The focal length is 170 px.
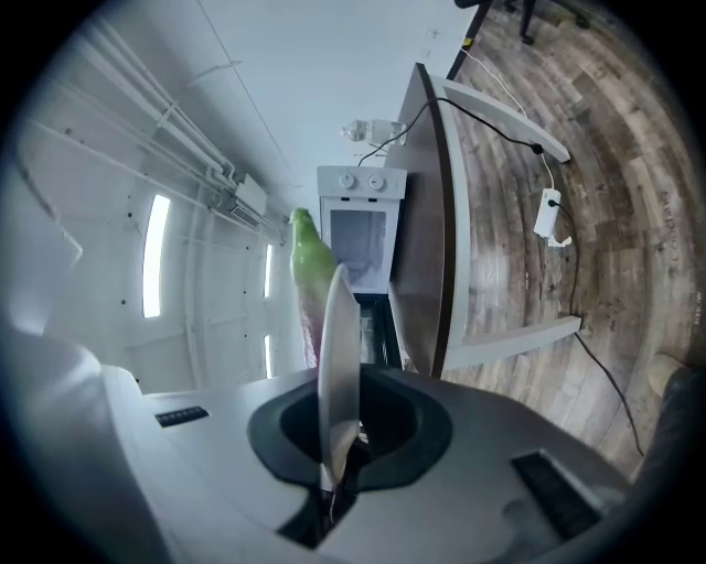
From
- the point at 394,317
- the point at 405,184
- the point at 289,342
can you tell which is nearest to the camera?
the point at 405,184

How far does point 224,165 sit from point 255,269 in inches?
101.08

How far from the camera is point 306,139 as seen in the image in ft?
6.274

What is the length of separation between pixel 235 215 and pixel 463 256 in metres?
3.401

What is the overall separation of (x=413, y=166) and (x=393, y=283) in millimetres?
370

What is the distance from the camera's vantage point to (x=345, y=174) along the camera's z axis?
0.382m

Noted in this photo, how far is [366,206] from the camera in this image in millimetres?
466

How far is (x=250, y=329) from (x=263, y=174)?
356.5 cm

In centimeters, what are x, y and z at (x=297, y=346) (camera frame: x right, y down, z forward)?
(-172.9, 204.3, 470.6)

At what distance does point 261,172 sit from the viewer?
102.51 inches

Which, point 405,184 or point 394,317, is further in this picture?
point 394,317

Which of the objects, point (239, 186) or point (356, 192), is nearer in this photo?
point (356, 192)

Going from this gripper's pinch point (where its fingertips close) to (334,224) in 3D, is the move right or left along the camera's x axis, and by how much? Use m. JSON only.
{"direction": "left", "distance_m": 0.054}

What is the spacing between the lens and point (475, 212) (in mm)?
1038

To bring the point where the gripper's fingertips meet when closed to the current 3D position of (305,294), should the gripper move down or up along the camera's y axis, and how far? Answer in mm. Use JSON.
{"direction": "up", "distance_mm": 43}

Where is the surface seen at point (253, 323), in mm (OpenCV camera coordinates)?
(-2581, 1130, 3805)

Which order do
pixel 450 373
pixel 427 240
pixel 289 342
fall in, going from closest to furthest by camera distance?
pixel 427 240 → pixel 450 373 → pixel 289 342

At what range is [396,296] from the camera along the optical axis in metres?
0.540

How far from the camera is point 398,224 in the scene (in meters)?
0.508

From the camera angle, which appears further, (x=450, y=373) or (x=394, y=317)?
(x=450, y=373)

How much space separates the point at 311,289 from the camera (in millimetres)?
100

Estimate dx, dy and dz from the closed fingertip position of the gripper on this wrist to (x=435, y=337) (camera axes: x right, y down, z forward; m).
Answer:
(0.155, 0.055, 0.174)

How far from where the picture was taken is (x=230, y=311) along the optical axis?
299.2 cm

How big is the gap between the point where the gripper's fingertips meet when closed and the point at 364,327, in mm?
419

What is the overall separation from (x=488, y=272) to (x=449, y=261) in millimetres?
1001

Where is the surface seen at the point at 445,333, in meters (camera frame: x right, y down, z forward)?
(0.165, 0.099, 0.274)

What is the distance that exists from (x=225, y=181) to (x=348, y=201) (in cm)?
278.5
